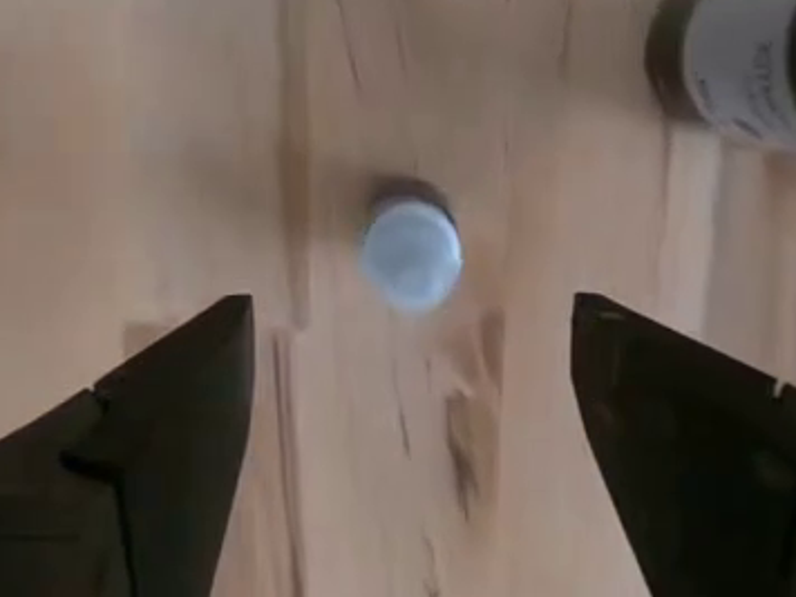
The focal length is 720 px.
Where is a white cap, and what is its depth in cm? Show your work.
Location: (412, 253)
Edge pixels: (363, 240), (458, 271)
Span in the image = sqrt((458 - 363)^2 + (271 - 240)^2) = 100 px
Physical span ≈ 1.8 cm
Distance from the camera = focal length * physical span / span in the image = 720 * 1.8 / 100 = 13.0 cm
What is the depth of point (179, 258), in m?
0.164
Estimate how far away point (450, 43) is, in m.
0.154
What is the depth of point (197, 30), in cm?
15.7
